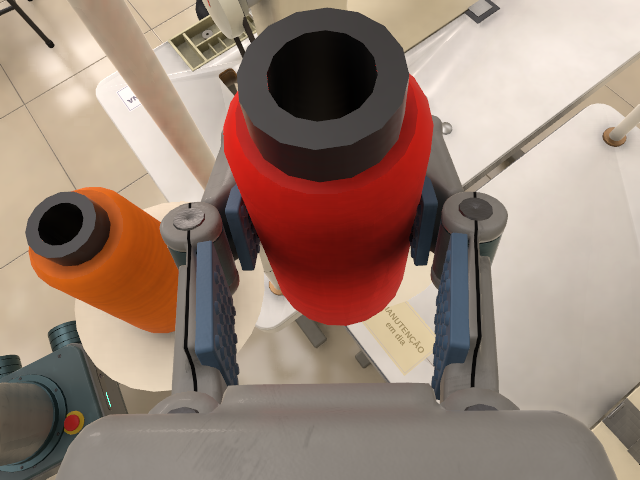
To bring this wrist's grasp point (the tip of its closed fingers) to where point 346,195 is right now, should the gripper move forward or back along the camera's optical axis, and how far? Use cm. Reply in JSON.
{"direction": "back", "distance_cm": 5.4}

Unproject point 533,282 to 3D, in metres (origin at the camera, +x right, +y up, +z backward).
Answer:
(0.303, -0.060, -0.600)

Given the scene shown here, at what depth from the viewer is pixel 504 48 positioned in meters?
0.74

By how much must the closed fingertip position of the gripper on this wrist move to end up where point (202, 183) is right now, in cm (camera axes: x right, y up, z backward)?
(-8.6, 1.8, -16.0)

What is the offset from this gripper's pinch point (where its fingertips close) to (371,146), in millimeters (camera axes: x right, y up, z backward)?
(5, -5, 60)

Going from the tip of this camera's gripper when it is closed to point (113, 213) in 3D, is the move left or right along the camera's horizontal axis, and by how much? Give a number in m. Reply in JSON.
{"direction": "left", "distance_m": 0.098}

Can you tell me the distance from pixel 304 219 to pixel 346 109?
3.6 cm

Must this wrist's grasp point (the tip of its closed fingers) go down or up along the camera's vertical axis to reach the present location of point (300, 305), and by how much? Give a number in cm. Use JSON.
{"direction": "down", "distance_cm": 4.7}

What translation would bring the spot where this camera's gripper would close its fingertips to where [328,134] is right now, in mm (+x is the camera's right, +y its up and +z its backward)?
(-2, -3, 63)

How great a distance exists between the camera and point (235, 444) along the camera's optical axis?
54 millimetres

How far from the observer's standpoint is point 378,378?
1.29 metres

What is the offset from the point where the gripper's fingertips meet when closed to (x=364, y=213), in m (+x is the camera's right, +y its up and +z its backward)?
(0.005, -0.016, 0.052)

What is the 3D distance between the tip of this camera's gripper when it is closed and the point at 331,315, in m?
0.06

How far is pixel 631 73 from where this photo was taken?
1592 millimetres

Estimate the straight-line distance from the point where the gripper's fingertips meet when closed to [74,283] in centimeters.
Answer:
12.9

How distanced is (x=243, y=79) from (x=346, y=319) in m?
0.11

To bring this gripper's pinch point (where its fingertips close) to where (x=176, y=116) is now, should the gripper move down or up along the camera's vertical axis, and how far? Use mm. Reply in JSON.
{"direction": "up", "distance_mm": 45}

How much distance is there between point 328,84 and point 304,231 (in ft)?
0.11

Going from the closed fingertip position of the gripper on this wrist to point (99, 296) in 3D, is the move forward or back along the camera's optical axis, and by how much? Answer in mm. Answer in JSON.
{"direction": "forward", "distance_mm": 65}

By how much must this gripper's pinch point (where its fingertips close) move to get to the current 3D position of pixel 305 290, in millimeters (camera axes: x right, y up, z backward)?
(-8, -37, -1)
